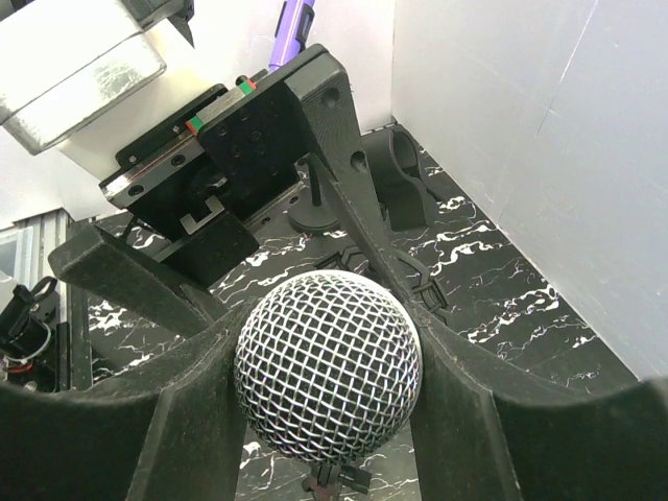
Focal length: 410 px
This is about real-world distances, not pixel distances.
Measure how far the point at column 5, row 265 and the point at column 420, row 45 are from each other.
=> 88.0 cm.
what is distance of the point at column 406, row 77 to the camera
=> 86.0 cm.
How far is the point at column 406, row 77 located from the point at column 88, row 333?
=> 76.9 cm.
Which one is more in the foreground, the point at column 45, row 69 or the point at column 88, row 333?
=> The point at column 45, row 69.
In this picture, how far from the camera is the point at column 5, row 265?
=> 75.2 cm.
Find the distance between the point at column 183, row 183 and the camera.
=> 18.3 cm.
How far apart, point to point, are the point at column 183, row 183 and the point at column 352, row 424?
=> 13.3 cm.
